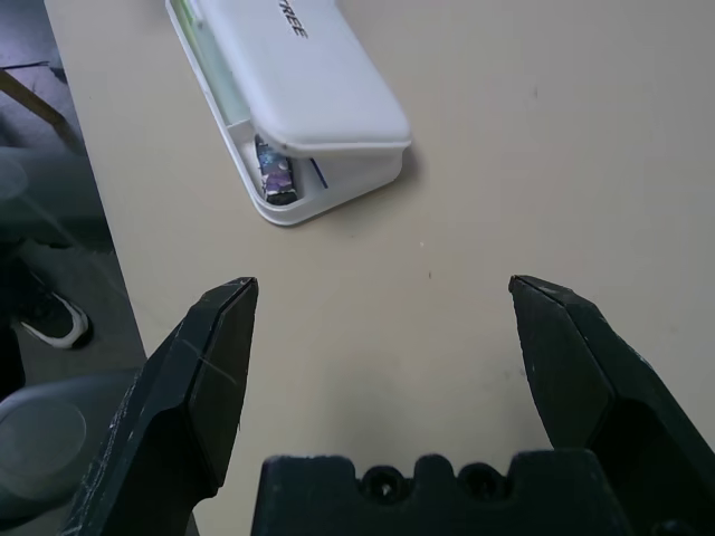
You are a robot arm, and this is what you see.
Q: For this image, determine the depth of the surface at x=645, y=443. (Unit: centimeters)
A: approximately 7 centimeters
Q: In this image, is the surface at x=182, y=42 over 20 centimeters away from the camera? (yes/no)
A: yes
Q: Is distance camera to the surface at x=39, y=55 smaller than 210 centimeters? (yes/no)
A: yes
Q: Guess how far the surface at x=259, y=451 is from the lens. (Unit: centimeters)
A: approximately 19 centimeters
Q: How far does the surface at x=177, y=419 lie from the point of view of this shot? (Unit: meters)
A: approximately 0.07 meters
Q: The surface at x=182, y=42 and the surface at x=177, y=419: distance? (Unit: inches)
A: approximately 11 inches
